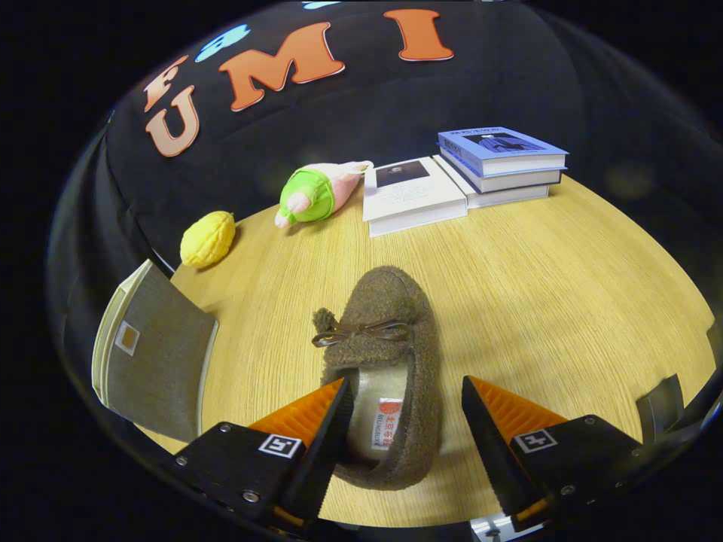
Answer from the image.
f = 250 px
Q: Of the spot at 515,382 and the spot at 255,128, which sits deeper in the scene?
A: spot at 255,128
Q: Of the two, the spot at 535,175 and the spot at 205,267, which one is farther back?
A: spot at 205,267
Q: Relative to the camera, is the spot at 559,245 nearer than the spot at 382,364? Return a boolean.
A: false
